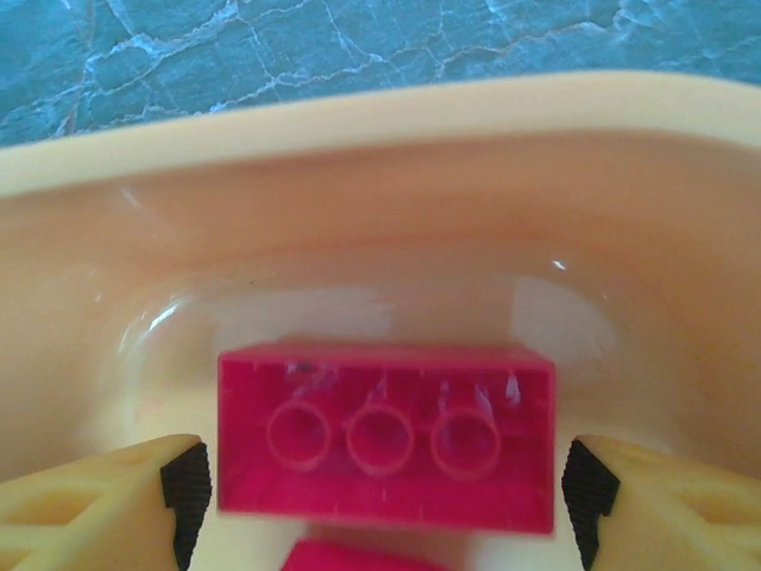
Q: How far off is the red lego seen at (389,437) from the hand's fingertips, in mm?
A: 8
